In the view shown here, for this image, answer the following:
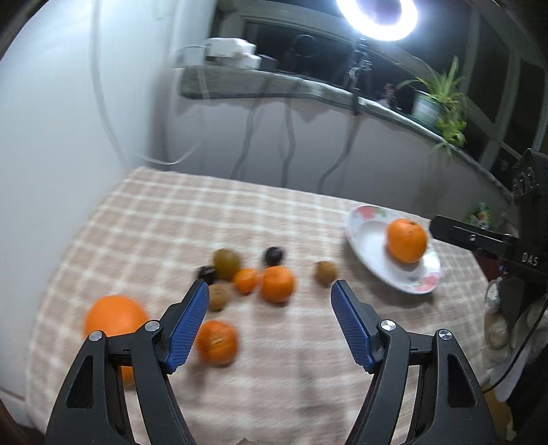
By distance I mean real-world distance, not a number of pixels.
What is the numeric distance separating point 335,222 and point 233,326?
9.19 inches

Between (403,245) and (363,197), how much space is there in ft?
1.256

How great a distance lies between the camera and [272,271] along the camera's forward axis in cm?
20.9

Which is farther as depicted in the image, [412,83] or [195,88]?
[412,83]

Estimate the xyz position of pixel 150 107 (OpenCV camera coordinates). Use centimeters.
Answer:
(-27.3, -26.1, 36.5)

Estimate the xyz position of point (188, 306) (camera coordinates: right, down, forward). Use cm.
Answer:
(-4.0, 4.0, 8.9)

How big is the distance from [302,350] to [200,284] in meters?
0.131

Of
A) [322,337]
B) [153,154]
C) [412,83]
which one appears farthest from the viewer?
[412,83]

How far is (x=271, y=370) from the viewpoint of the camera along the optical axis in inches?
6.17

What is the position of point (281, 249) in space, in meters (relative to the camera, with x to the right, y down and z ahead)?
(0.009, 0.032, 0.250)

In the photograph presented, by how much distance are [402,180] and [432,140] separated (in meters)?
0.167

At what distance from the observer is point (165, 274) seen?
209 mm

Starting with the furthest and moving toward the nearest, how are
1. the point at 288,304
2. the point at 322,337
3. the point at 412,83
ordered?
the point at 412,83, the point at 288,304, the point at 322,337

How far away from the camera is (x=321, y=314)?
21.2 cm

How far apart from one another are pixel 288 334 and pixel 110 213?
0.296m

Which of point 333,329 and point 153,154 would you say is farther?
point 153,154

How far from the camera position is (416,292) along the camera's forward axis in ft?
0.707

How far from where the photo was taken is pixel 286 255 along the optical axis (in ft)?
0.879

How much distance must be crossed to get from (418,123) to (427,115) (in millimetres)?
50

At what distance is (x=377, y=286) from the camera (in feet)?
0.830

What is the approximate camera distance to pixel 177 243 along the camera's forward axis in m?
0.246

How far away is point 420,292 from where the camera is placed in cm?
21.4

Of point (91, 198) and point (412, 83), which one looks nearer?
point (91, 198)
